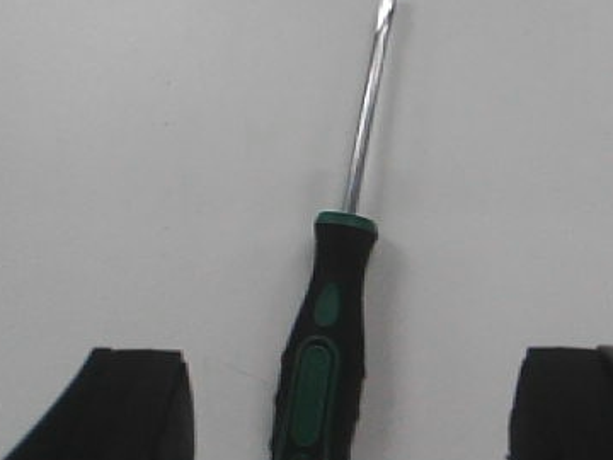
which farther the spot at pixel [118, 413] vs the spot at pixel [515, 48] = spot at pixel [515, 48]
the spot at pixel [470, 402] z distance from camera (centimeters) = 32.4
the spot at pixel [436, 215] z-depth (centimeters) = 34.1
